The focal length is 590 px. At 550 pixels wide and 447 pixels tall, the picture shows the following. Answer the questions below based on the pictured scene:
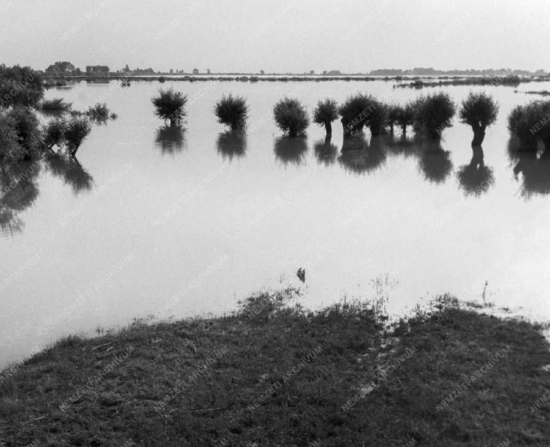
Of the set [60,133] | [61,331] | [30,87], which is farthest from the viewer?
[30,87]

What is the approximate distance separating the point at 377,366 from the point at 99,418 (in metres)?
3.42

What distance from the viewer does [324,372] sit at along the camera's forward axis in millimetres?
7375

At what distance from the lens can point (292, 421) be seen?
6.29 m

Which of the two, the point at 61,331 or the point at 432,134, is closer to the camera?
the point at 61,331

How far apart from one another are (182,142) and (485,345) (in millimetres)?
27155

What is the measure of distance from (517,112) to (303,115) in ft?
39.6

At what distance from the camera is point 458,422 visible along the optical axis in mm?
6075

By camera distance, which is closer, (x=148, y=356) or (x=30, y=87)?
(x=148, y=356)

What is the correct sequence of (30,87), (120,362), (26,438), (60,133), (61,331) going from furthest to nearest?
(30,87)
(60,133)
(61,331)
(120,362)
(26,438)

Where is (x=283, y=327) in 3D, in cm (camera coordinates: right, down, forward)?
(12, 157, 888)

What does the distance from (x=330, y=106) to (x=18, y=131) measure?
1834 cm

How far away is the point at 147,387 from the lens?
282 inches

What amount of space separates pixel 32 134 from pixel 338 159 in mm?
14055

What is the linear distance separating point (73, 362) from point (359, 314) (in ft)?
14.2

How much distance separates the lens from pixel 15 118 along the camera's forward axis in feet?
84.6

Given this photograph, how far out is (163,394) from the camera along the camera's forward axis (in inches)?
276

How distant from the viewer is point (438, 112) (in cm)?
3243

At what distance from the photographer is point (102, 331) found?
9.24 m

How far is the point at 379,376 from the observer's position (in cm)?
724

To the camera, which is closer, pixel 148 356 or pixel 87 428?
pixel 87 428

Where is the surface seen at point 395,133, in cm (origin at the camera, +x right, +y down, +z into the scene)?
(745, -558, 3643)

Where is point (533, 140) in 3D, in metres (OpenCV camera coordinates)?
(12.20, -3.92, 27.72)
